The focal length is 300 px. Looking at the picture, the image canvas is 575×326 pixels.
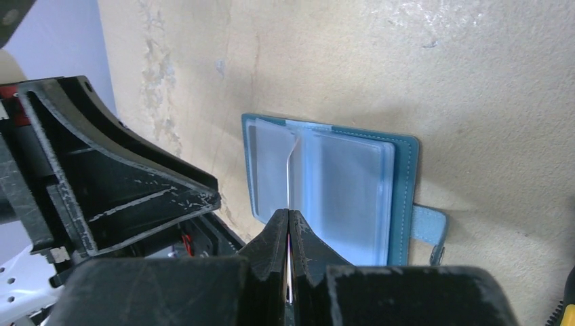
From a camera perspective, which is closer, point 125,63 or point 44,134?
point 44,134

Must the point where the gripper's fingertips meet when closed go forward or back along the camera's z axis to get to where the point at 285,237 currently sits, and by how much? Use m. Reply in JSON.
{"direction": "back", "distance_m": 0.047}

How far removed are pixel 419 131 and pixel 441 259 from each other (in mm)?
74

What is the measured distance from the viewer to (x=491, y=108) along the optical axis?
0.131 meters

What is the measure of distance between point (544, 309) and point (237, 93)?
24.8cm

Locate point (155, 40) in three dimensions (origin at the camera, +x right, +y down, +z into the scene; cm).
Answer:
(-16.4, -15.1, 34.8)

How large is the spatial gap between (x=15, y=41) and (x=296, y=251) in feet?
1.910

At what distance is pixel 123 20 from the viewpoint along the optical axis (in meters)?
0.400

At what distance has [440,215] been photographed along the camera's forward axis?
160 millimetres

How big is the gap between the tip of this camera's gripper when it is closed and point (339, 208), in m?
0.064

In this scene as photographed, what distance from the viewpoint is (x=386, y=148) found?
0.167 m

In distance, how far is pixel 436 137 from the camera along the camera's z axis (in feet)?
0.498

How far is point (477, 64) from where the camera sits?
0.429ft

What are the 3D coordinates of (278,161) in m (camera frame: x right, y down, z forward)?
(-0.012, -0.004, 0.240)

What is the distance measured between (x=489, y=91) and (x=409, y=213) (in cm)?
7.6

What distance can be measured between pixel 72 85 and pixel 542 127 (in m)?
0.249

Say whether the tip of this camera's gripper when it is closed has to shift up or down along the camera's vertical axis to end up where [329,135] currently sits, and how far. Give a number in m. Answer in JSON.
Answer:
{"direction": "up", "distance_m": 0.047}

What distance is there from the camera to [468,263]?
15.8 centimetres

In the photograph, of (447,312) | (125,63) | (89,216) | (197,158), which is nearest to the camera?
(447,312)

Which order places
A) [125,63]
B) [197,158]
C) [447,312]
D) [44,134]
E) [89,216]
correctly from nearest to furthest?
[447,312]
[44,134]
[89,216]
[197,158]
[125,63]

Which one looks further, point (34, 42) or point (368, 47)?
point (34, 42)

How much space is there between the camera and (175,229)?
15.97 inches

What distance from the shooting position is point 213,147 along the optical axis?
32.0cm

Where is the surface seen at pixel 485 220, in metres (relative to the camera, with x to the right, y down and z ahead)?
(0.096, 0.027, 0.146)

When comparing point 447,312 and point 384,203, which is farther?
point 384,203

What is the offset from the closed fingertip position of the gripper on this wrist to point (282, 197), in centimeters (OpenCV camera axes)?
(-0.7, -0.1, 9.9)

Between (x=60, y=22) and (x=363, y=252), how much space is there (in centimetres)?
56.8
